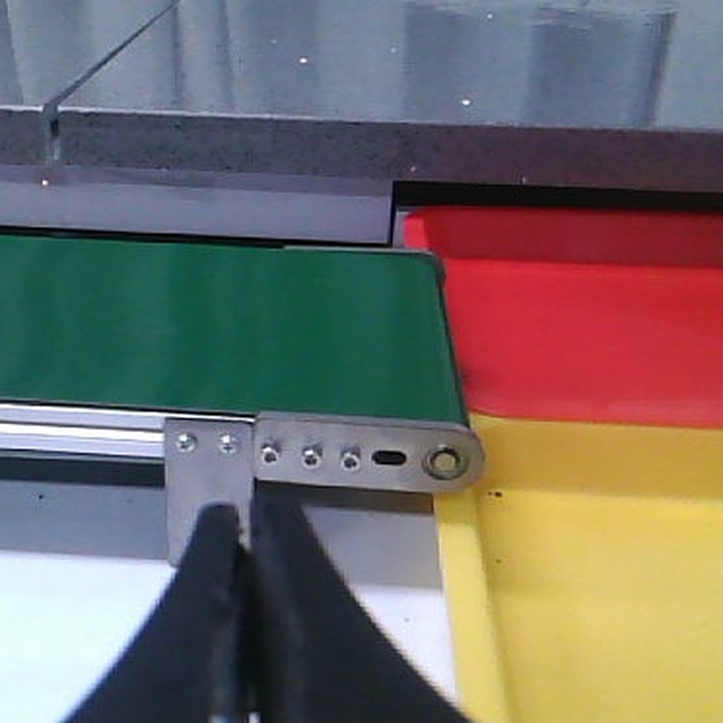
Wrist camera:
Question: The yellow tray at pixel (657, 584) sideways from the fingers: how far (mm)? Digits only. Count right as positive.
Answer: +152

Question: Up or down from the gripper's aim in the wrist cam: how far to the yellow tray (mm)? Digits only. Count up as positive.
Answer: -151

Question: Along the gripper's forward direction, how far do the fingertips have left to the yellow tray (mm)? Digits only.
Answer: 206

